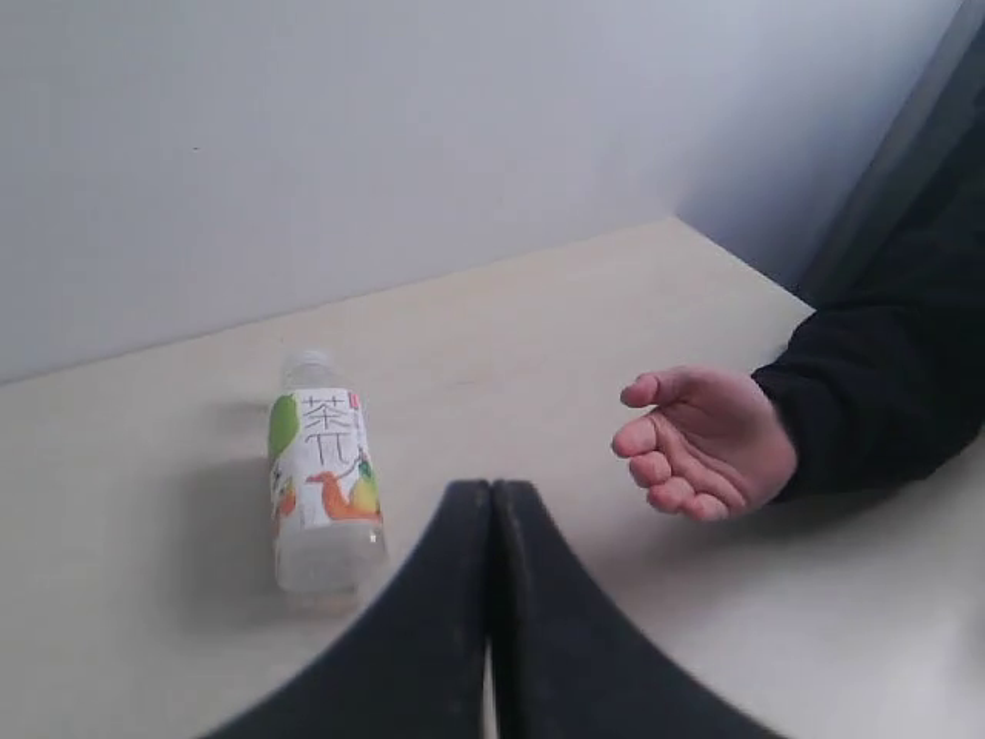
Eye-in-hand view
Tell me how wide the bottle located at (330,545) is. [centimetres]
Somewhere near 6.0 centimetres.
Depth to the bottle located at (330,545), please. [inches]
Roughly 16.5 inches.
